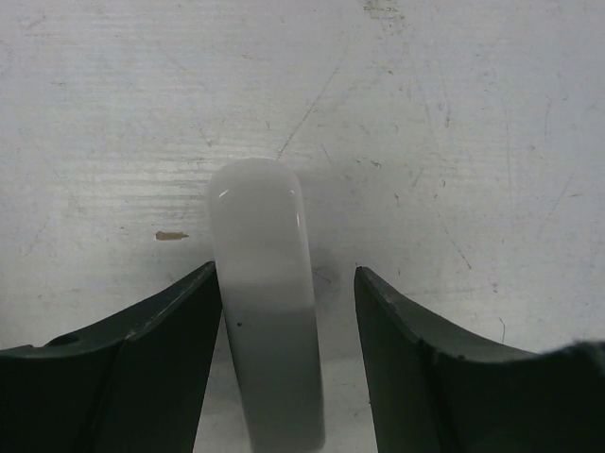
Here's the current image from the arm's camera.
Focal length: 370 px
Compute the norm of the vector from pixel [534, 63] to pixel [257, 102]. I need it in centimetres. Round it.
13cm
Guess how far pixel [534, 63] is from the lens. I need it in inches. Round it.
7in
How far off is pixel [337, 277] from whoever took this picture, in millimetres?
160mm
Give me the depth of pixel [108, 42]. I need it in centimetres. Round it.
14cm
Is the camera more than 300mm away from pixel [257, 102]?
no
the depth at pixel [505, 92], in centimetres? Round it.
17cm
